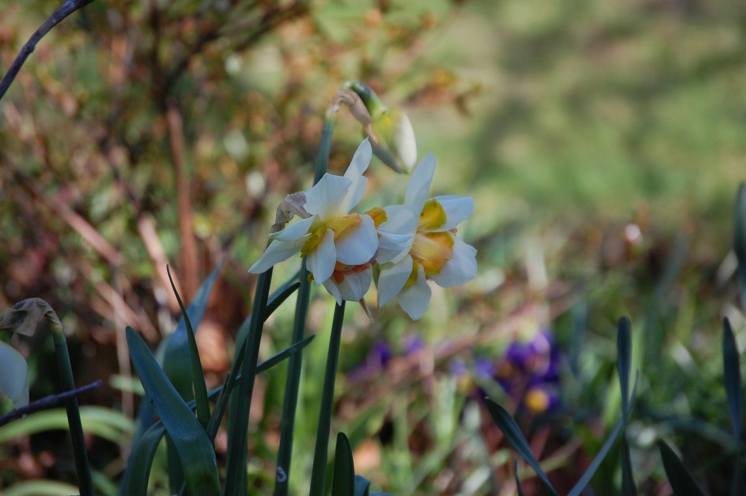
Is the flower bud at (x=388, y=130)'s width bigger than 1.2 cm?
Yes
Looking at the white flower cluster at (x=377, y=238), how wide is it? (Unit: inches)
About 4 in
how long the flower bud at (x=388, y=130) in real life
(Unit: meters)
About 0.05 m
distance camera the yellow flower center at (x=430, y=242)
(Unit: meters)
About 0.48 m
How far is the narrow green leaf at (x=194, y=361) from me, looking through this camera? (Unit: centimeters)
About 48 cm
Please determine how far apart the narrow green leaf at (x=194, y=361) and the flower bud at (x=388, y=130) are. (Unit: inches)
About 6 in
